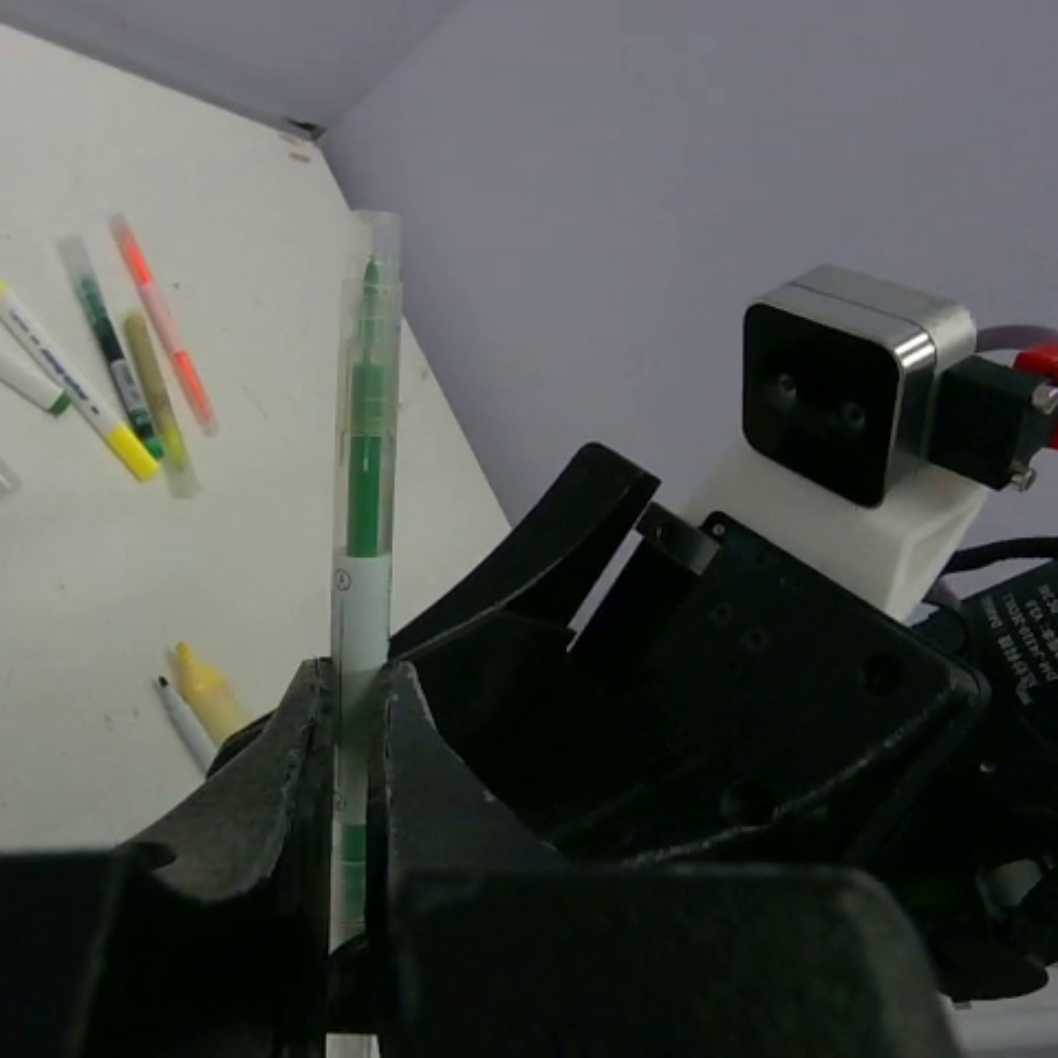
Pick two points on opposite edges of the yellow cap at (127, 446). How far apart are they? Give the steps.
Actual size ~ 2.9 cm
Edge pixels: (114, 431), (151, 474)
Size in the image = sqrt((151 - 114)**2 + (474 - 431)**2) = 57 px
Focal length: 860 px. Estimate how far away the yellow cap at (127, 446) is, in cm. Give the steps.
Depth = focal length * actual size / size in the image = 860 * 2.9 / 57 = 43.8 cm
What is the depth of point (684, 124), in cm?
71.2
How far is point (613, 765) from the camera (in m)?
0.190
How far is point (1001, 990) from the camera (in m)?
0.256
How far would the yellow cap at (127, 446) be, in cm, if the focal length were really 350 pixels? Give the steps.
Depth = focal length * actual size / size in the image = 350 * 2.9 / 57 = 17.8 cm
